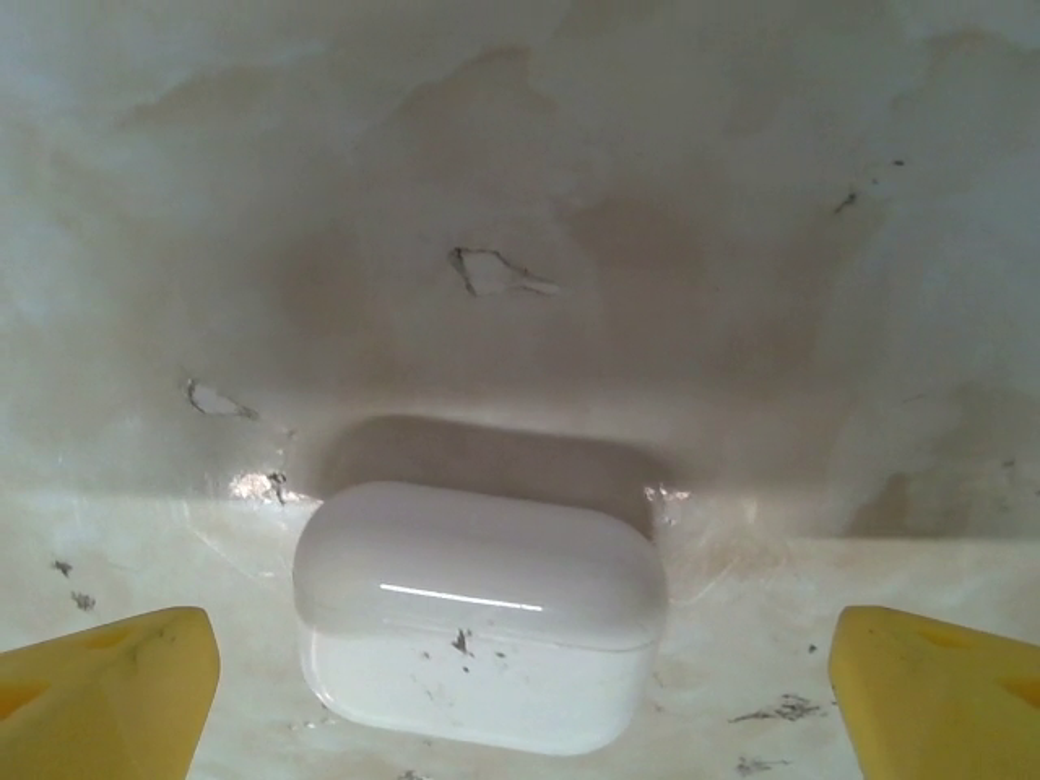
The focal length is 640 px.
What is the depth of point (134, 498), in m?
0.115
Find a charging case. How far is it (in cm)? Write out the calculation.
Pixel: (480, 610)
Edges: (294, 590), (657, 645)
Apparent span = √((657 - 294)² + (645 - 590)²) = 367 px
Actual span ≈ 5.9 cm
Distance = focal length · actual span / apparent span = 640 · 5.9 / 367 = 10.3 cm
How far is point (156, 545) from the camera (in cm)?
11.9
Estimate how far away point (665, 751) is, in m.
0.129
